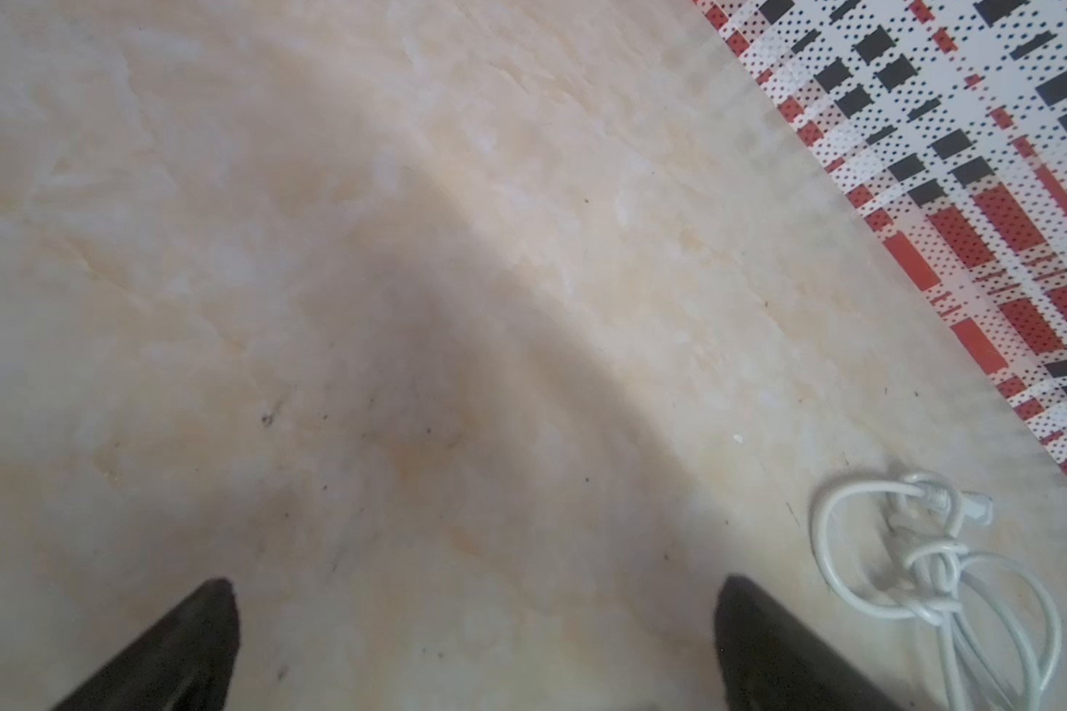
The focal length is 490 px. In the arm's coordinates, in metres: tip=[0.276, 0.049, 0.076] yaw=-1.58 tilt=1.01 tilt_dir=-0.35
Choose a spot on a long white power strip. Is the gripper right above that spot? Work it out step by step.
Long white power strip: at (933, 559)
Going straight down, the gripper lands at: (363, 603)
Gap right in the picture ≈ 0.316 m
Gap up in the picture ≈ 0.014 m
Picture right, in the arm's axes = (cos(yaw), sin(yaw)) = (cos(-1.58), sin(-1.58)) = (-0.009, -1.000)
Picture up, in the arm's axes = (-sin(yaw), cos(yaw)) = (1.000, -0.009)
Move = gap right × picture right + gap up × picture up = 0.316 × (-0.009, -1.000) + 0.014 × (1.000, -0.009) = (0.011, -0.316) m
New position = tip + move = (0.276, 0.049) + (0.011, -0.316) = (0.287, -0.267) m
Distance to move = √(0.011² + (-0.316)²) = 0.316 m
Lined up (within 0.02 m)? 0.316 ≥ 0.02, so no
